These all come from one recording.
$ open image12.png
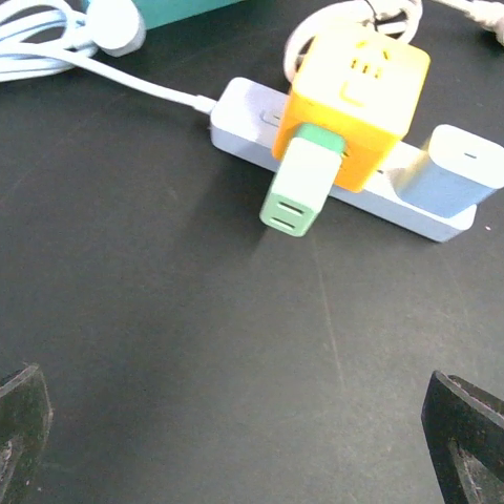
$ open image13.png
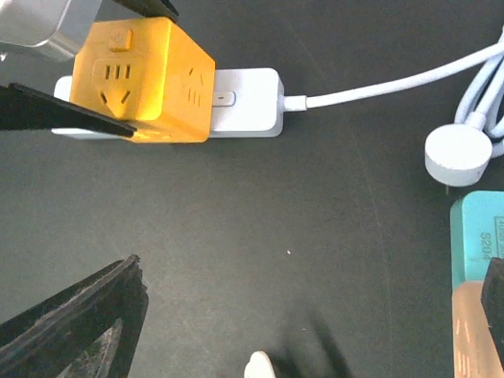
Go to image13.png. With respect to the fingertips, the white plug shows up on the right side of the frame.
